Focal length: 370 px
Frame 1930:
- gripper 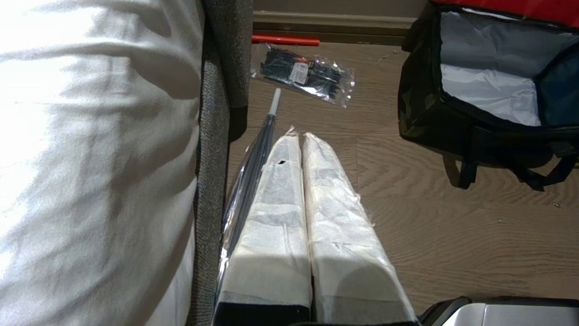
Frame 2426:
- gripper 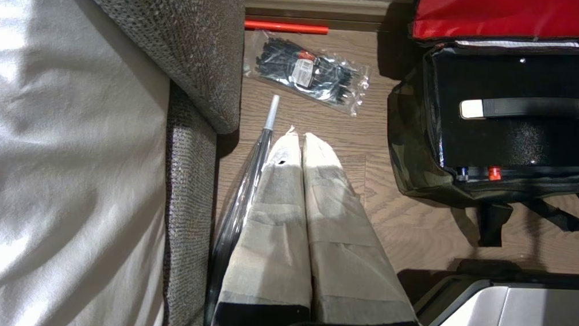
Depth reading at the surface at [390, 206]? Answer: 68.7 cm
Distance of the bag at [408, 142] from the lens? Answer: 62.6 cm
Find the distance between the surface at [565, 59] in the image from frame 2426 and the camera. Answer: 57.8 cm
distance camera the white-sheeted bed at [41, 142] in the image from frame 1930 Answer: 18.1 cm
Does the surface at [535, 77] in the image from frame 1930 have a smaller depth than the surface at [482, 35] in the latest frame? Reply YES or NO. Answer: NO
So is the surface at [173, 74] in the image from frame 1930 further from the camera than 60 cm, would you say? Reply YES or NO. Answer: NO
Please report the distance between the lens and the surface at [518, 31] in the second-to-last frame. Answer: 74.4 cm
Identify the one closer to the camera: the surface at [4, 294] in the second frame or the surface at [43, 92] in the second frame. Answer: the surface at [4, 294] in the second frame
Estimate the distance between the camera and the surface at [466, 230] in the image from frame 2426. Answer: 68.6 cm
